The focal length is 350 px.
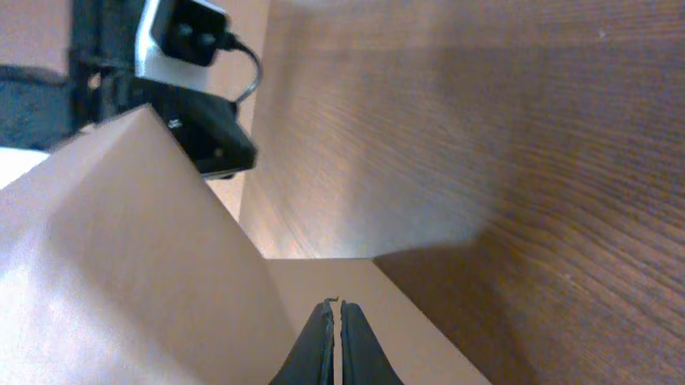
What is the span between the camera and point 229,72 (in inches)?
32.99

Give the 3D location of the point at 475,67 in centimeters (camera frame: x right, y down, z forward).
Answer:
(8.7, -7.8, 21.9)

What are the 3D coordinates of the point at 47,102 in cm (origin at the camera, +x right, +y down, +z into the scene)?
(-21.9, -6.7, 25.8)

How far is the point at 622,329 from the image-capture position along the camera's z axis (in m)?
0.14

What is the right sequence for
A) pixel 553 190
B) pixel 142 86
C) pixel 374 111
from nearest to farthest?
1. pixel 553 190
2. pixel 142 86
3. pixel 374 111

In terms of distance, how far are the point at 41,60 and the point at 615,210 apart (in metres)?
0.90

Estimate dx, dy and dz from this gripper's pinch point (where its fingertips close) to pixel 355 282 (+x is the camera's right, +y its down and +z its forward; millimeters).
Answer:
(13, 35, 172)

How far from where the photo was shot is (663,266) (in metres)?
0.13

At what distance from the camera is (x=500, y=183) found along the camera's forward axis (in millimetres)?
197

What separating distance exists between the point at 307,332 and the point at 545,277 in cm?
14.5

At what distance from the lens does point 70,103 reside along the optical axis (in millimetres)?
264

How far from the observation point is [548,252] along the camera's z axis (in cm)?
16.9

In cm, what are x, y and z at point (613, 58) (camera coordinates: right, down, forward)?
(11.9, -5.8, 14.9)

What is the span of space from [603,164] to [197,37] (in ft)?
0.86

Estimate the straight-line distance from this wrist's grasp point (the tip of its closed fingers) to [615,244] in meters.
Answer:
0.13

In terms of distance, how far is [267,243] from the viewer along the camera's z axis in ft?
2.12

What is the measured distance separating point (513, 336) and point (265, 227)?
53.6 centimetres

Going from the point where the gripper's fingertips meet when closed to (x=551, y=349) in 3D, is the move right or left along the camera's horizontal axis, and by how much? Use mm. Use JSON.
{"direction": "right", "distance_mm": 101}

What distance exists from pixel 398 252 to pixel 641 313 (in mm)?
161

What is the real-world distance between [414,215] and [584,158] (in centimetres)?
12.5

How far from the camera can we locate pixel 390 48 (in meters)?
0.31

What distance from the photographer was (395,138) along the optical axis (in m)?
0.29

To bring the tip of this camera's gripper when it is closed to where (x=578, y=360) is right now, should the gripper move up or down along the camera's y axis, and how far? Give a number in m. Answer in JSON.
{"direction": "down", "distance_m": 0.041}

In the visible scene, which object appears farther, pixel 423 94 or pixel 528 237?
pixel 423 94

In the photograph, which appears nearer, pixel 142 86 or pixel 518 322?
pixel 518 322

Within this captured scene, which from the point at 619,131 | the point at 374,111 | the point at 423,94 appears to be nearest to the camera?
the point at 619,131

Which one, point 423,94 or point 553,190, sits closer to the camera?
point 553,190
